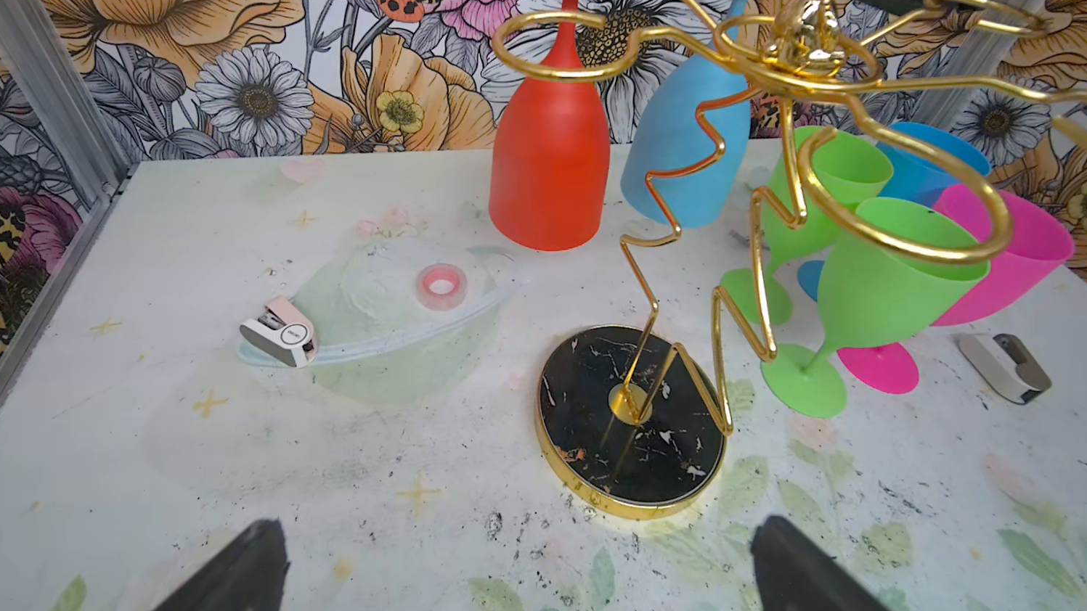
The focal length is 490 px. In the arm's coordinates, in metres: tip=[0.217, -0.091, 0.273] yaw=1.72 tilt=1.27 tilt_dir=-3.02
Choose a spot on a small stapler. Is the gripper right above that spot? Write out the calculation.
Small stapler: pixel (279, 334)
Going straight down, the gripper lands: below the image
Error right in the image ≈ -0.179 m
Error up in the image ≈ 0.231 m
Image right, in the arm's axes = (cos(yaw), sin(yaw)) = (cos(1.72), sin(1.72)) = (-0.149, 0.989)
Image up, in the arm's axes = (-sin(yaw), cos(yaw)) = (-0.989, -0.149)
Move = error right · image right + error up · image up = -0.179 · (-0.149, 0.989) + 0.231 · (-0.989, -0.149) = (-0.202, -0.211) m
Goal = tip + move = (0.217, -0.091) + (-0.202, -0.211) = (0.015, -0.302) m
Length of the move = √((-0.202)² + (-0.211)²) = 0.292 m
Lined up (within 0.02 m)? 0.292 ≥ 0.02, so no
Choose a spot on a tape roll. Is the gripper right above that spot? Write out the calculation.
Tape roll: pixel (439, 287)
Going straight down, the gripper lands: below the image
Error right in the image ≈ -0.056 m
Error up in the image ≈ 0.312 m
Image right, in the arm's axes = (cos(yaw), sin(yaw)) = (cos(1.72), sin(1.72)) = (-0.149, 0.989)
Image up, in the arm's axes = (-sin(yaw), cos(yaw)) = (-0.989, -0.149)
Move = error right · image right + error up · image up = -0.056 · (-0.149, 0.989) + 0.312 · (-0.989, -0.149) = (-0.300, -0.102) m
Goal = tip + move = (0.217, -0.091) + (-0.300, -0.102) = (-0.083, -0.193) m
Length of the move = √((-0.300)² + (-0.102)²) = 0.317 m
Lined up (within 0.02 m)? 0.317 ≥ 0.02, so no
